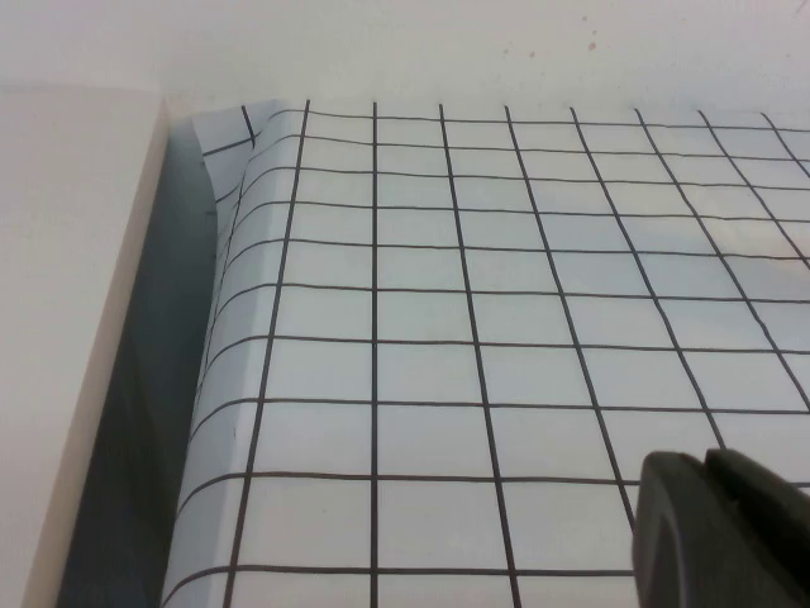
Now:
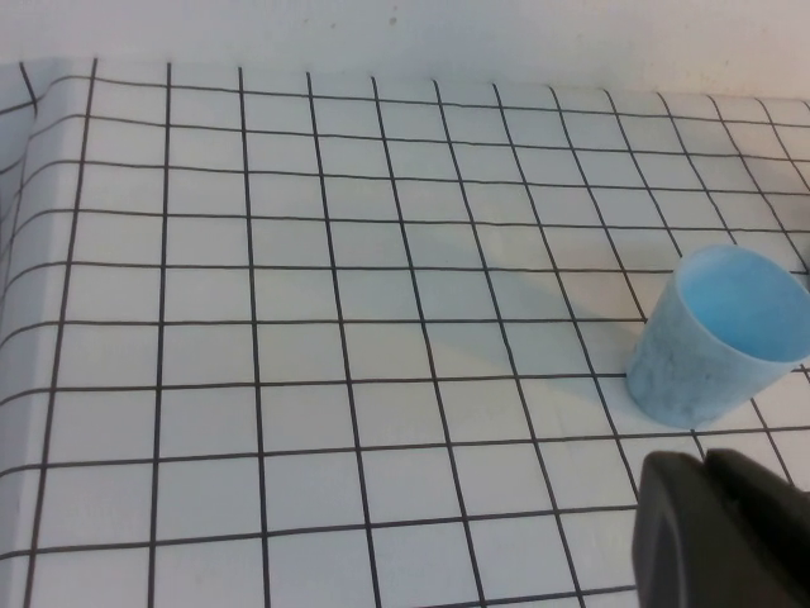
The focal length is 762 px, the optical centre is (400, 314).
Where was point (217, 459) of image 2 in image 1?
[438, 405]
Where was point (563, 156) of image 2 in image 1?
[787, 165]
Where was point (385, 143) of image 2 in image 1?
[589, 155]
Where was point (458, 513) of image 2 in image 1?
hidden
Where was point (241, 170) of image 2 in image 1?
[446, 175]
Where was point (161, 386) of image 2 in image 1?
[376, 340]
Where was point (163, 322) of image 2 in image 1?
[376, 288]
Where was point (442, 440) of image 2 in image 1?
[696, 405]
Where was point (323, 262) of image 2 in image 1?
[536, 246]
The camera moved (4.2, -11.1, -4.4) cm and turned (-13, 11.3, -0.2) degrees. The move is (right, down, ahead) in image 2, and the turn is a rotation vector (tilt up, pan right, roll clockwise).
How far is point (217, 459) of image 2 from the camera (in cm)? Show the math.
In image 1: (438, 405)
Lens distortion: small
With the camera's turn undone = (438, 405) rotated by (13, -11.3, 0.2) degrees = (286, 231)
Disparity in y = 231 - 459 = -228 px
Pixels from centre = 231 - 314 = -83 px
Depth = (focal length × move down - pixels from centre × move ahead) / disparity = (762 × (-11.1) - (-83) × (-4.4)) / (-228) = (-8458.2 - 365.2) / (-228) = -8823.4 / (-228) = 38.7 cm
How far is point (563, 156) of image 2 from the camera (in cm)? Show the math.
In image 1: (787, 165)
Lens distortion: small
With the camera's turn undone = (787, 165) rotated by (13, -11.3, 0.2) degrees = (633, -6)
Disparity in y = -6 - 156 = -162 px
Pixels from centre = -6 - 314 = -320 px
Depth = (focal length × move down - pixels from centre × move ahead) / disparity = (762 × (-11.1) - (-320) × (-4.4)) / (-162) = (-8458.2 - 1408) / (-162) = -9866.2 / (-162) = 60.9 cm
